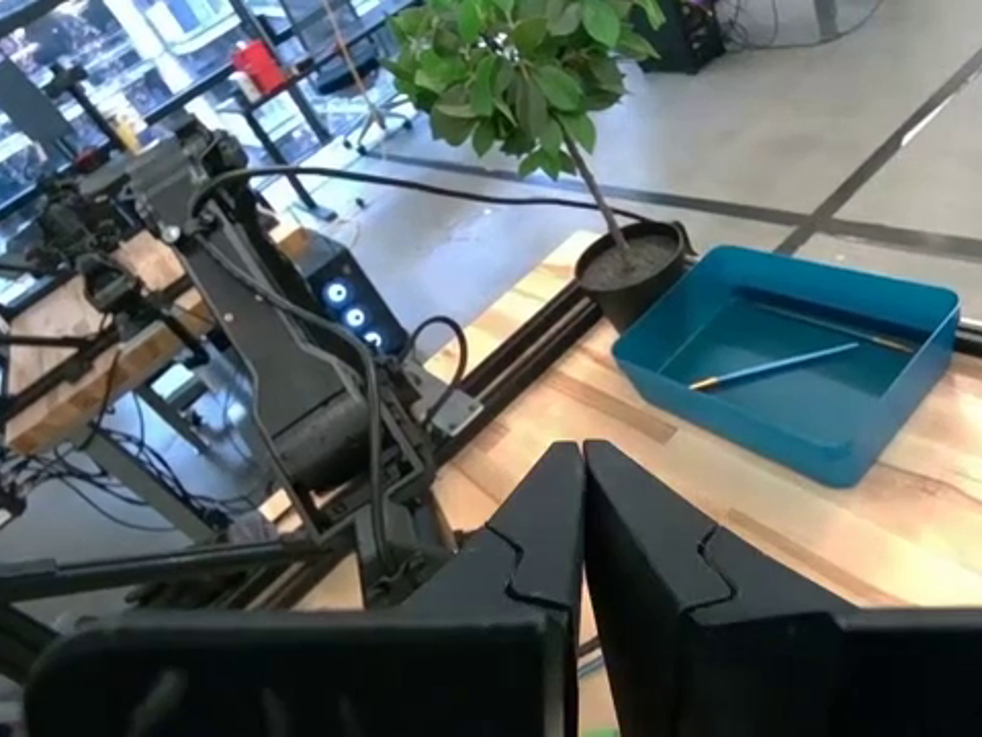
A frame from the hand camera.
Check whether the width of the small teal bin is under 200 mm. No
Let me know the depth of the blue-handled brush near (802,359). Report lengths in millimetres. Its depth is about 631 mm.
